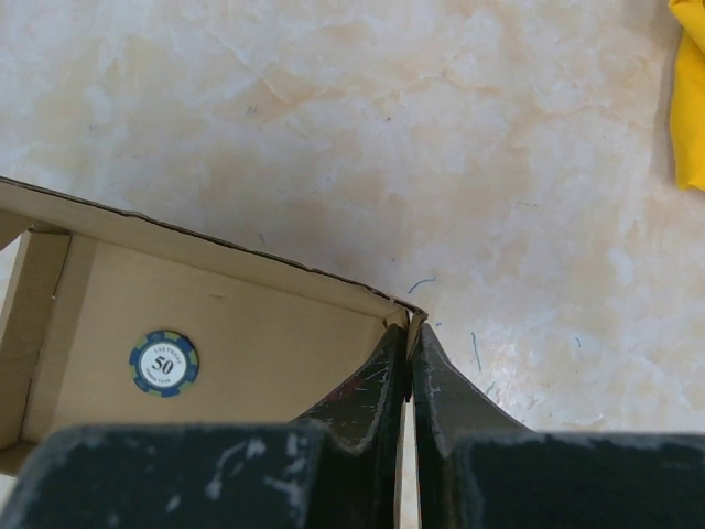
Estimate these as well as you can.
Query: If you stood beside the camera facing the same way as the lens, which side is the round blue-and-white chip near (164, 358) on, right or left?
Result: Left.
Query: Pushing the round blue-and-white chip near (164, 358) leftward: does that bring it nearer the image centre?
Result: No.
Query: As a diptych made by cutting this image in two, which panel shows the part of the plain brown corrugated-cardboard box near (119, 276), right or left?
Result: Left.
